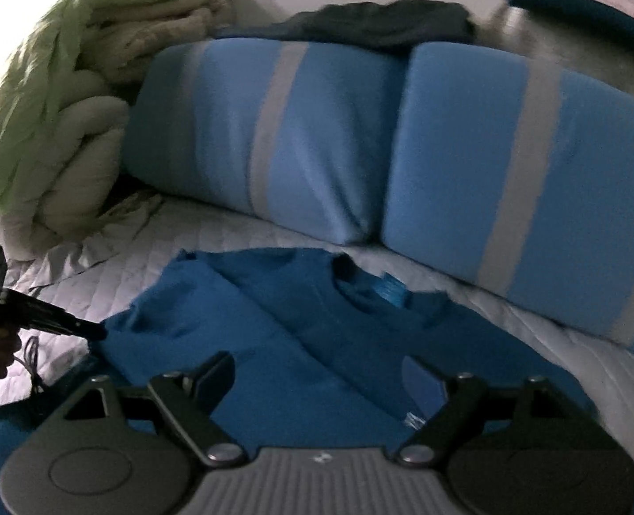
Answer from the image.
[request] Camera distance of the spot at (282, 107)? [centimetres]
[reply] I'd estimate 45.8 centimetres.
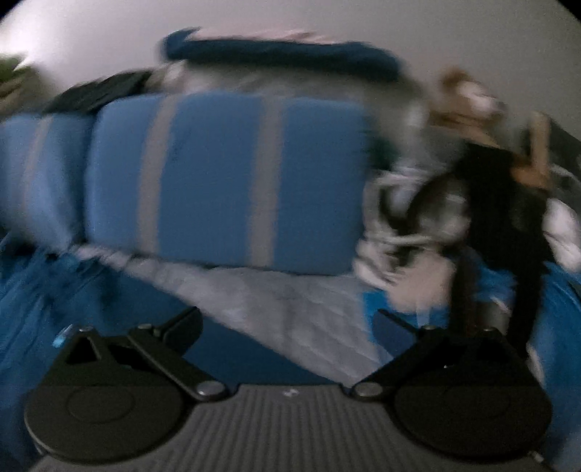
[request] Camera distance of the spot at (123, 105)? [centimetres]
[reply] I'd estimate 42.9 centimetres.
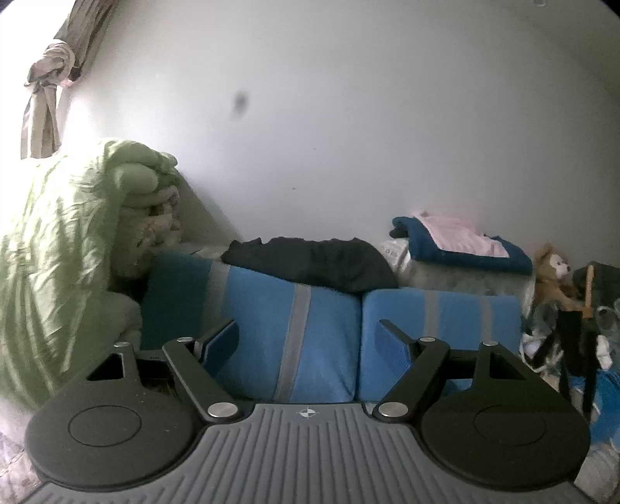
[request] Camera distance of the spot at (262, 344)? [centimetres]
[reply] I'd estimate 63.4 centimetres.
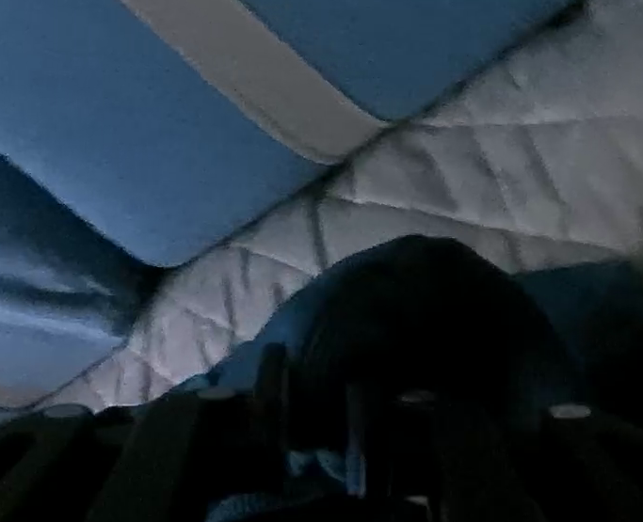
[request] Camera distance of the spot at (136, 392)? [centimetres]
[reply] I'd estimate 43.8 centimetres.
